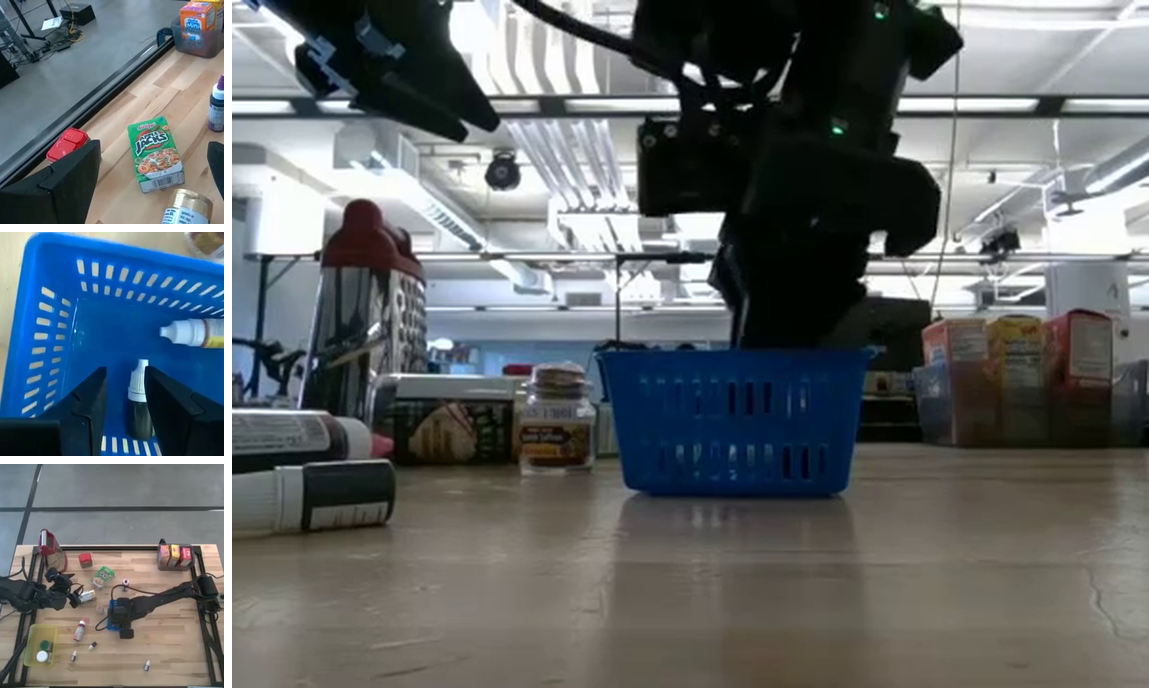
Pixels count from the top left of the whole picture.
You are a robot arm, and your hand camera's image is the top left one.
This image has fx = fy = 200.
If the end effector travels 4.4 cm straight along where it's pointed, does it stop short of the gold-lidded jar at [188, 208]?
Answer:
Yes
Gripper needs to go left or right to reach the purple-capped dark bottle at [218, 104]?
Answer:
right
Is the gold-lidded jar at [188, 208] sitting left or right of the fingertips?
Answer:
right
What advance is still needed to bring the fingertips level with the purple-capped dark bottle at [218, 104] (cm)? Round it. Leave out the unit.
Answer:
22
